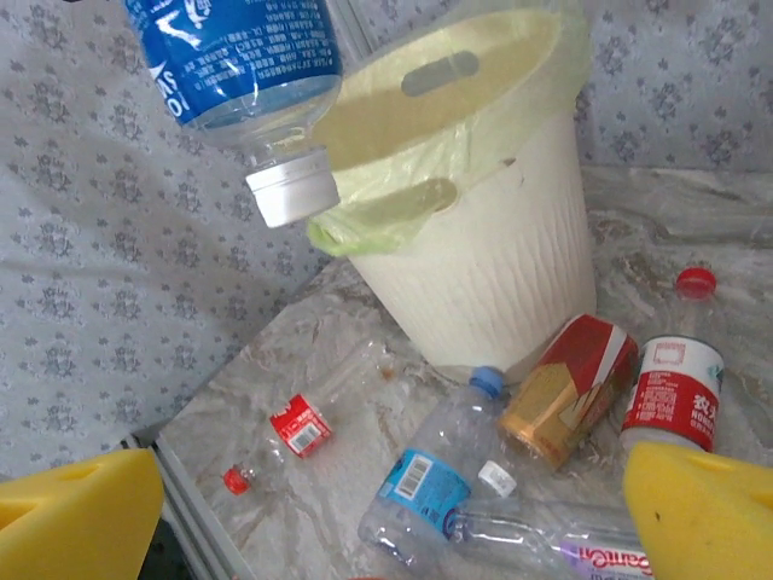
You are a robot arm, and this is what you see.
I need the approach-axis distance from the fingertips to the plastic bottle at (404, 522). Answer: 7.6 in.
If the end effector should aim straight at the white cap, what in-plane move is needed? Answer: 1.3 in to the left / 1.3 in up.
In the wrist image, what vertical offset does the plastic bottle at (404, 522) have from the end effector's pointing axis? Answer: 10.2 in down.
What direction, left or right, puts the gripper in line with the plastic bottle at (404, 522)? Answer: Right.
